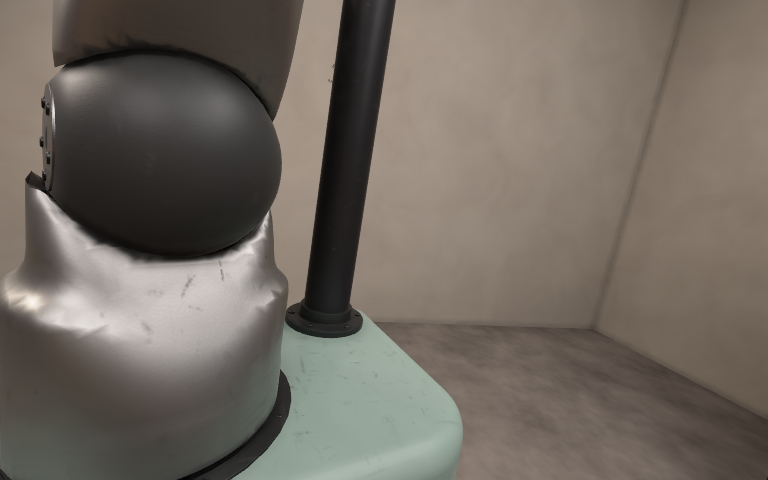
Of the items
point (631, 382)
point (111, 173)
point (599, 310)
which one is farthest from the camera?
point (599, 310)

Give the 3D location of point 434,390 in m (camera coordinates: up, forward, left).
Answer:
(-0.129, 0.283, -0.043)

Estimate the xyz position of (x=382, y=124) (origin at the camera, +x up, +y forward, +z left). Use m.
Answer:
(0.637, 1.827, 0.008)

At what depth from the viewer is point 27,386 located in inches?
5.59

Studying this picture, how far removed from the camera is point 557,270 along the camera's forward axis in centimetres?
238.6

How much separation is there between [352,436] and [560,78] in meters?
2.460

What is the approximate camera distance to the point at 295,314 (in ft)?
1.219

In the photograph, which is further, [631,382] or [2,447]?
[631,382]

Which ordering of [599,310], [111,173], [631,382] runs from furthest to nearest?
[599,310], [631,382], [111,173]

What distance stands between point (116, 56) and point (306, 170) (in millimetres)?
1670

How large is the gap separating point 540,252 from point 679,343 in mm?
955

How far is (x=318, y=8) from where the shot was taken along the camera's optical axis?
1.627 metres

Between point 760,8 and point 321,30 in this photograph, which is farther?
point 760,8

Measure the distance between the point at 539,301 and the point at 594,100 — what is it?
1406 mm

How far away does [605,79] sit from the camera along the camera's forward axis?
2175 mm

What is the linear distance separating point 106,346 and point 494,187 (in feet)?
7.082

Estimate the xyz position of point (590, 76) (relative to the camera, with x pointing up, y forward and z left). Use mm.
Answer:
(1055, 2138, -1333)

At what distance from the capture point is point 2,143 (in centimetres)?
139.8

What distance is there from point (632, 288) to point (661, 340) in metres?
0.371

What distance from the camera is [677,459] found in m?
1.259

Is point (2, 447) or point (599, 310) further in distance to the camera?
point (599, 310)

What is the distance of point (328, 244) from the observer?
1.136ft

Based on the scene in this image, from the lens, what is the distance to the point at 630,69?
2214 mm
